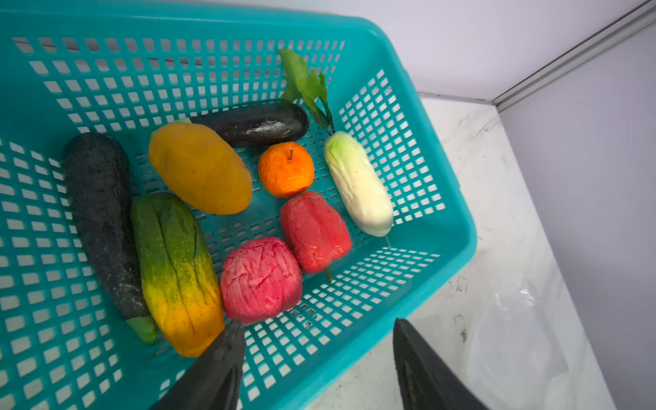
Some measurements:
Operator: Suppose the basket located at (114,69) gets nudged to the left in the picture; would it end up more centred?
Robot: no
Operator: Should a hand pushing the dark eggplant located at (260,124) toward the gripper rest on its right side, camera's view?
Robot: no
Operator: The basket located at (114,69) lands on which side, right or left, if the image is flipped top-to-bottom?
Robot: left
